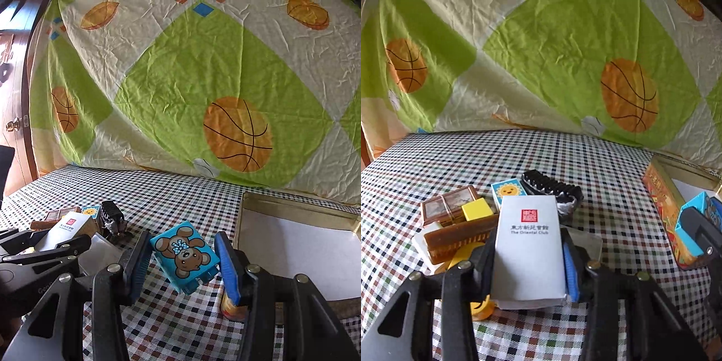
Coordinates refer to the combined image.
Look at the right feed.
Query: Please tell me the depth of the sun-face card at (508, 190) as seen from the camera.
Result: I'd estimate 6.9 inches.
Query: what depth is the checked worktop at (617, 194) at
Result: It's roughly 9.3 inches from the lens.
Query: Which one is farther, camera-wise: the framed brown tile at (448, 204) or the brown comb-like block at (456, 241)?
Result: The framed brown tile, I'd say.
Query: Let me know the depth of the white box at (529, 244).
Result: That's 3.7 inches.
Query: At what distance from the camera does the black ridged clip at (550, 186) appear?
Result: Maybe 6.7 inches.
Query: What's the spatial distance between the brown comb-like block at (456, 241) and the framed brown tile at (448, 204)?
Result: Straight line: 3.0 inches.
Query: What distance is the spot at pixel (509, 117) from the camera at?
Result: About 14.1 inches.
Query: What's the depth of the yellow cube at (477, 210) in this frame?
Result: Looks like 6.1 inches.
